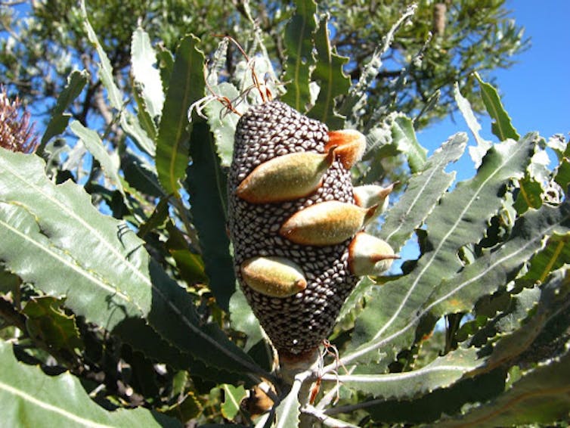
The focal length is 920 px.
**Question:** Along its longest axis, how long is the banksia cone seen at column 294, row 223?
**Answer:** approximately 8.7 centimeters

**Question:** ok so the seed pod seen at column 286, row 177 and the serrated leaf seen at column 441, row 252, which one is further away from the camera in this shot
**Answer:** the serrated leaf

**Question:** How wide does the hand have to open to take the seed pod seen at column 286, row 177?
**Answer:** approximately 1.5 centimeters

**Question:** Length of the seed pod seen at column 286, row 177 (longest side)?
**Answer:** approximately 3.4 centimeters

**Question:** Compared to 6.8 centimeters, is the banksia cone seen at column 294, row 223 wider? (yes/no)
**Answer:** no

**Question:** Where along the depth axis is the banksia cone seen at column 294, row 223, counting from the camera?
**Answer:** approximately 30.4 centimeters

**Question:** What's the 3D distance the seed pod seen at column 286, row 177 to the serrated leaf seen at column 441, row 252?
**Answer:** approximately 8.7 centimeters

